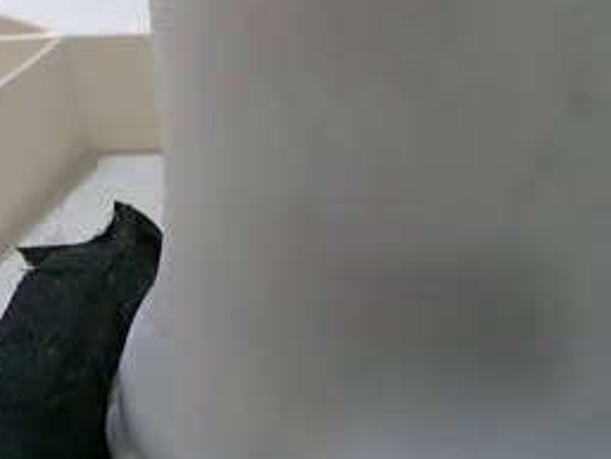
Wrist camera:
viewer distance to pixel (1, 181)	20.5 centimetres
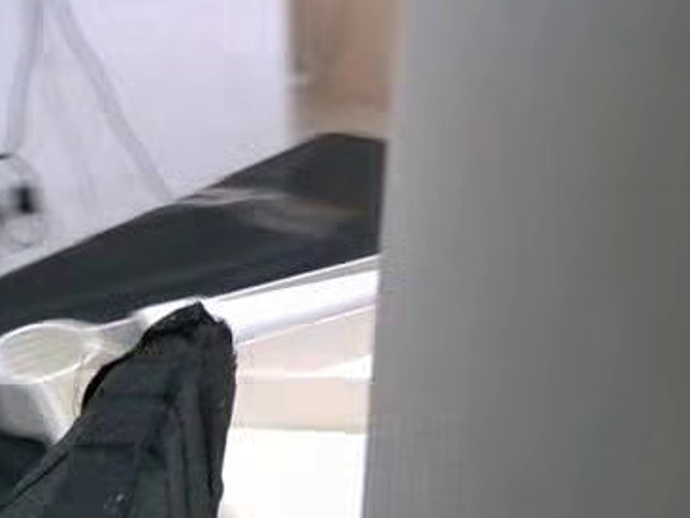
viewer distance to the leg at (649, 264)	5.0 centimetres
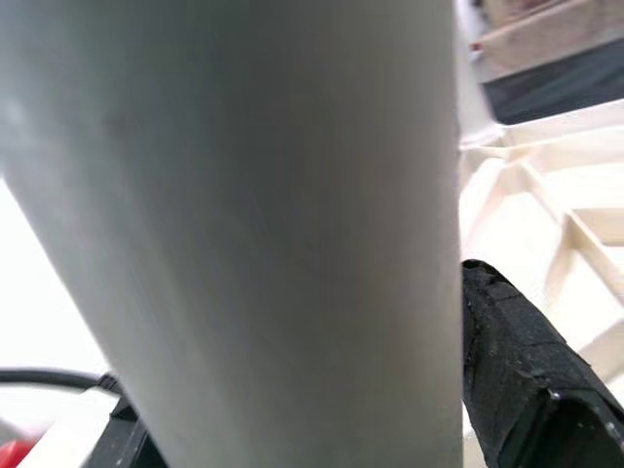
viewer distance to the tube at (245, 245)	5.0 centimetres
